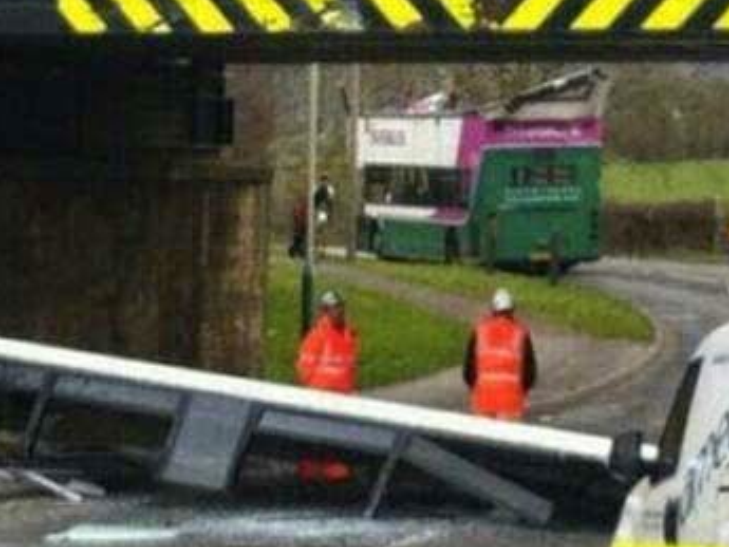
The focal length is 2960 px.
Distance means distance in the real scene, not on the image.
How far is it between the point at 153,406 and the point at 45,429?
122 inches

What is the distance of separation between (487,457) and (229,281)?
11.3 m

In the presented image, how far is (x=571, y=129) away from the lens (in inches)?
2645

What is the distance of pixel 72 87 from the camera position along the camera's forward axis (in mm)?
31463

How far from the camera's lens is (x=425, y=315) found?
52010 mm

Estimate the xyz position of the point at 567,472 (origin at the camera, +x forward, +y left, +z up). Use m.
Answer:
(24.10, -1.65, -1.61)

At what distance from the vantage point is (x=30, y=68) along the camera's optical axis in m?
30.4

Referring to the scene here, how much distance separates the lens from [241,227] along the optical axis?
116 ft

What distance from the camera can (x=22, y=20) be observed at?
82.1 feet

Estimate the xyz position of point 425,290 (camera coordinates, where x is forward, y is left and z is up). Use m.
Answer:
(59.38, -1.23, -0.34)

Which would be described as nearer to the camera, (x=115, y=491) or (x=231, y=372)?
(x=115, y=491)

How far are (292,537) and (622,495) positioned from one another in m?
3.25

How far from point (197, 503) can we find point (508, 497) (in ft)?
9.45

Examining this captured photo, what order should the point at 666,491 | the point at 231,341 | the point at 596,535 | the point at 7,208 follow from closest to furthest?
1. the point at 666,491
2. the point at 596,535
3. the point at 7,208
4. the point at 231,341

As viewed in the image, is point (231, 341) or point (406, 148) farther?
point (406, 148)

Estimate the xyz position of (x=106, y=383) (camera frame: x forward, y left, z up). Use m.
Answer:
(25.16, 2.19, -0.93)

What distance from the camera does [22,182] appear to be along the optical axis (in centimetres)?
3006

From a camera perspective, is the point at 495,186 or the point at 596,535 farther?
the point at 495,186

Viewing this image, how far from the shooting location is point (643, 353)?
49460mm

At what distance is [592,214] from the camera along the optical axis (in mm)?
68878

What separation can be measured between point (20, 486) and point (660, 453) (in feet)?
40.8

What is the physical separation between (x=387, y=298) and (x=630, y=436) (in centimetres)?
4106

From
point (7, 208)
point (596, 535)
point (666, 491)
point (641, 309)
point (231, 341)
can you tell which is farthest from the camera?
point (641, 309)
